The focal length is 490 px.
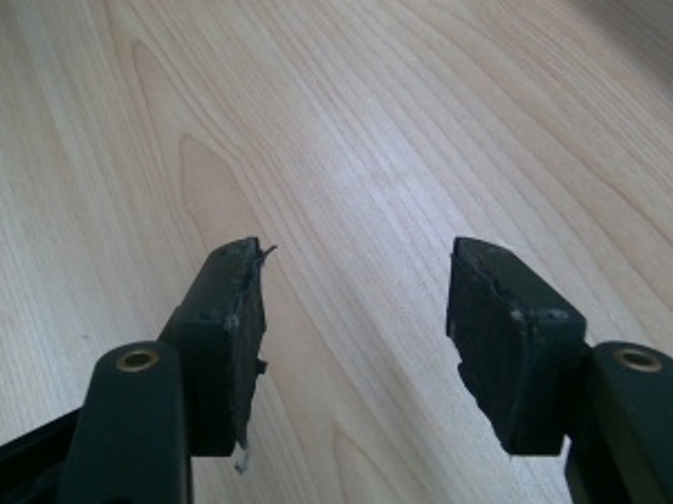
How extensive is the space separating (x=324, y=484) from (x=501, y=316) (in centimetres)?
9.7

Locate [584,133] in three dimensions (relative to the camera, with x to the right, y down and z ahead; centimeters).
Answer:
(9.1, -4.4, 18.3)

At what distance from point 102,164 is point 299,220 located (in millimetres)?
87

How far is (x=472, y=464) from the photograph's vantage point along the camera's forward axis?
148 mm

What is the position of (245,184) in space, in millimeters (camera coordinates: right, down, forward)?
(-35, -26, 186)

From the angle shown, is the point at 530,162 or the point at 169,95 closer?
the point at 530,162

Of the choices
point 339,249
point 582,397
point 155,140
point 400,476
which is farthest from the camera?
point 155,140

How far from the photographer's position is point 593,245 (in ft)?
0.551

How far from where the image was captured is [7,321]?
0.572 ft

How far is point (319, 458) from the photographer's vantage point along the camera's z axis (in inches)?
5.95

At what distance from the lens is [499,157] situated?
0.597ft

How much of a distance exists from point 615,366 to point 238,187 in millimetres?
146

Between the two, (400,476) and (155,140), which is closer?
(400,476)

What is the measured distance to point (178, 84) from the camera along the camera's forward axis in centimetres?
20.5

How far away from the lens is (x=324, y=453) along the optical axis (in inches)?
5.97

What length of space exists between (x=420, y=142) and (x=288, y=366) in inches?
3.80

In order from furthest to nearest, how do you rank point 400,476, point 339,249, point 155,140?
1. point 155,140
2. point 339,249
3. point 400,476

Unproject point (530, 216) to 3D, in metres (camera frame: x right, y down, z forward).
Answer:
(0.068, -0.013, 0.174)

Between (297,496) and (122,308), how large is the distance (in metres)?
0.089

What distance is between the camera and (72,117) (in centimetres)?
20.4

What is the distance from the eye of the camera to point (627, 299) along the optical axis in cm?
16.1

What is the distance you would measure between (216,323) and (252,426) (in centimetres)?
9.5

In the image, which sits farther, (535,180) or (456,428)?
(535,180)
